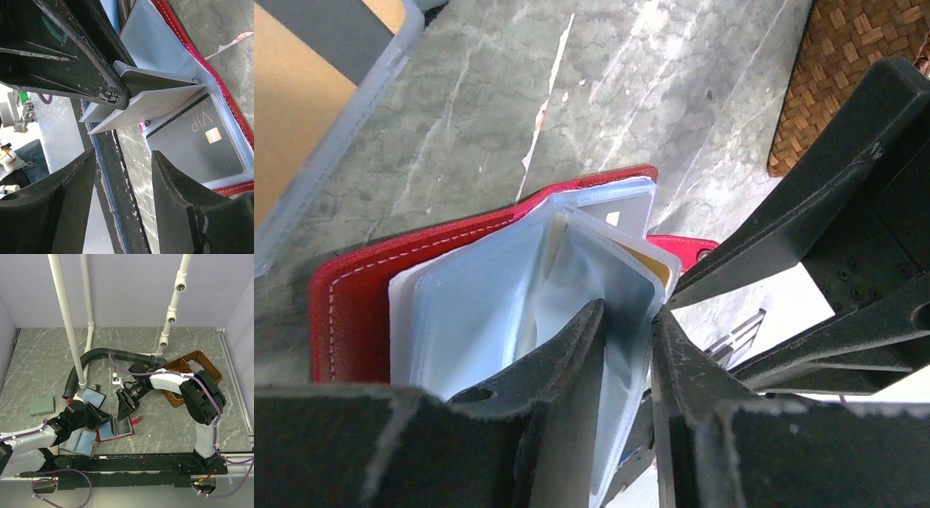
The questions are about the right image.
| left or right the red cover at (353, 300) | Left |
